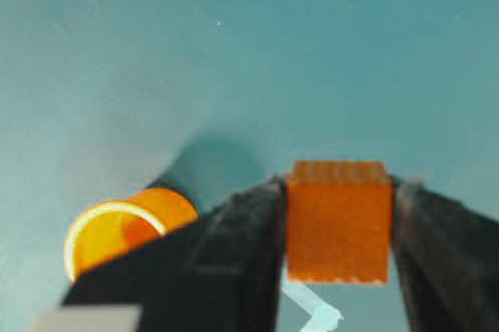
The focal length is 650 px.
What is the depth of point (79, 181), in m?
0.335
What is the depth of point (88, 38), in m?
0.316
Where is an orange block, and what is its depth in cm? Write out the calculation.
Pixel: (340, 233)
Edge pixels: (339, 160), (339, 283)
Apparent size = 283 - 160 = 123 px
Real size ~ 2.7 cm
Depth = focal length * real size / apparent size = 650 * 2.7 / 123 = 14.3 cm
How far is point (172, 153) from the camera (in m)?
0.324
